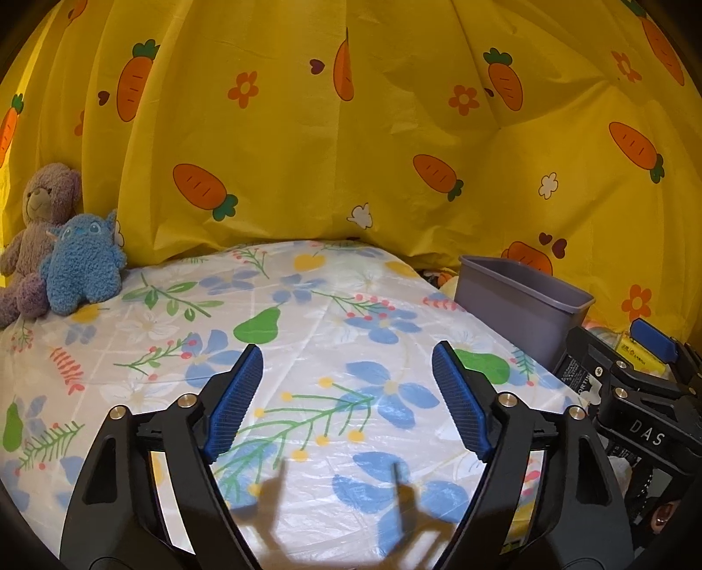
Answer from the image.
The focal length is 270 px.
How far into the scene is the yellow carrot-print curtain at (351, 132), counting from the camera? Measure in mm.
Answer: Its depth is about 447 mm.
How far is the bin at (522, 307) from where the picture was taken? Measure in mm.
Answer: Depth: 313 mm.
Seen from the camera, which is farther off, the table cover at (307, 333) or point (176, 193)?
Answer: Point (176, 193) is more distant.
